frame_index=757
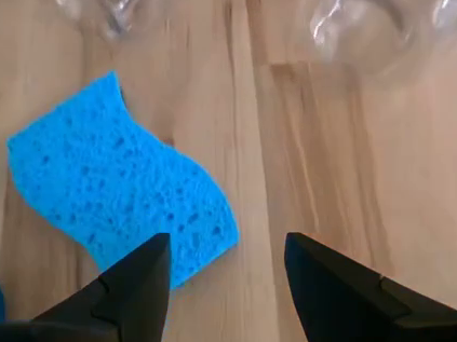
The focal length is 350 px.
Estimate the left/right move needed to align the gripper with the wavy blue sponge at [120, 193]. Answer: 47 millimetres to the left
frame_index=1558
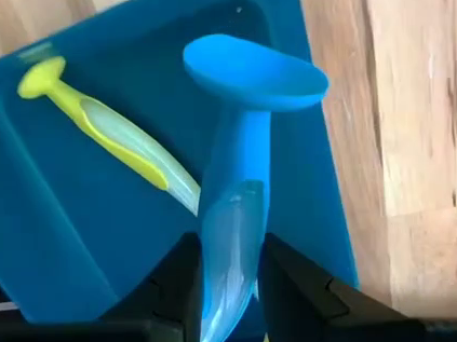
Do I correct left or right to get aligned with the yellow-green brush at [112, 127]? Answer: left
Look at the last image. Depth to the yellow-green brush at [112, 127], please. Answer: approximately 190 millimetres
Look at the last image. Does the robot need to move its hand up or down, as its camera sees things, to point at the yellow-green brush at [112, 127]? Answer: up
